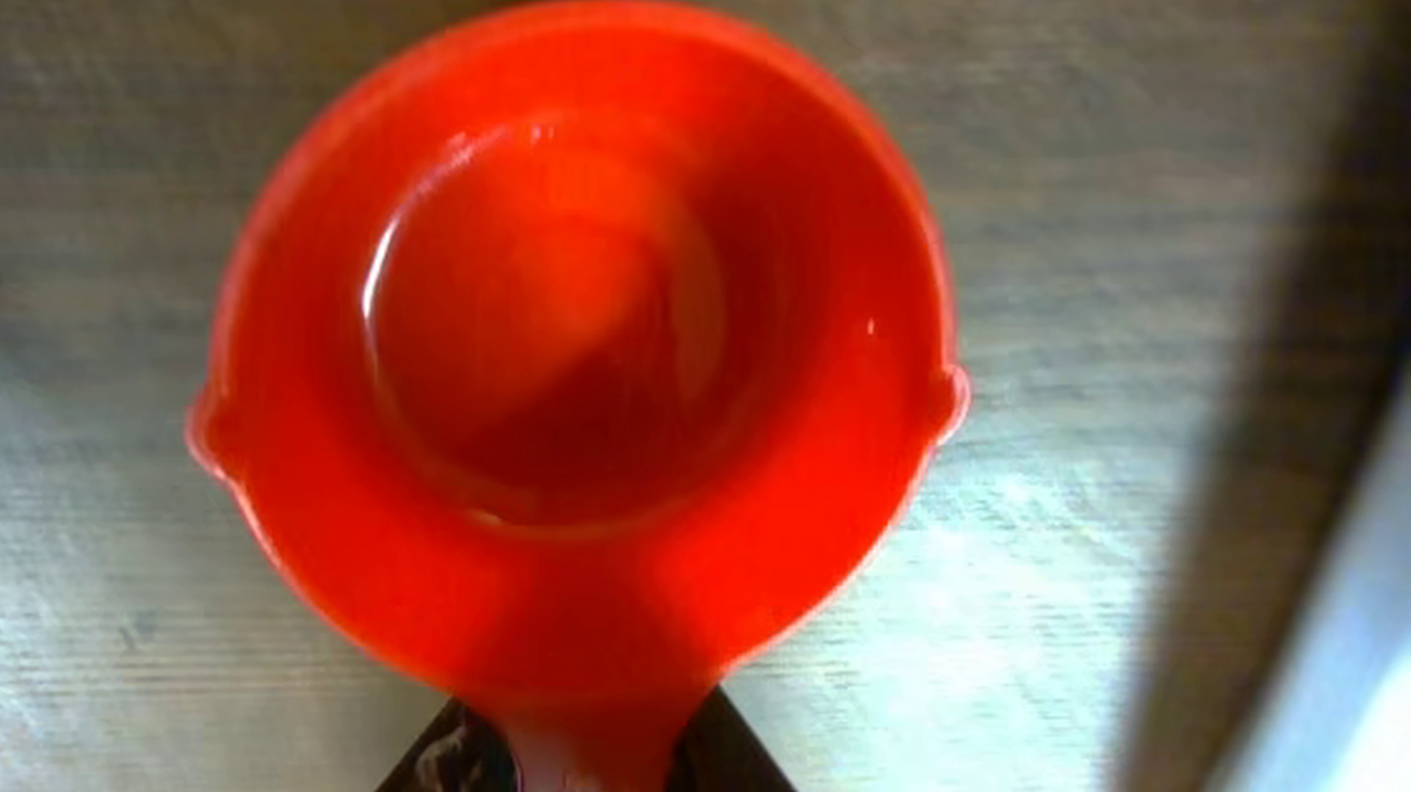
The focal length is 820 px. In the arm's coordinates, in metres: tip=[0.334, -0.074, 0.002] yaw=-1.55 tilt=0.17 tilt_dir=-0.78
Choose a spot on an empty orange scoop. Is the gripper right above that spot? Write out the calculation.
Empty orange scoop: pixel (584, 315)
Spot straight below the gripper: (599, 704)
Gap right in the picture ≈ -0.001 m
Gap up in the picture ≈ 0.044 m
Picture right, in the arm's axes = (cos(yaw), sin(yaw)) = (cos(-1.55), sin(-1.55)) = (0.021, -1.000)
Picture up, in the arm's axes = (-sin(yaw), cos(yaw)) = (1.000, 0.021)
Move = gap right × picture right + gap up × picture up = -0.001 × (0.021, -1.000) + 0.044 × (1.000, 0.021) = (0.044, 0.002) m
New position = tip + move = (0.334, -0.074) + (0.044, 0.002) = (0.378, -0.072) m
Distance to move = √(0.044² + 0.002²) = 0.044 m
Lined up (within 0.02 m)? 0.044 ≥ 0.02, so no
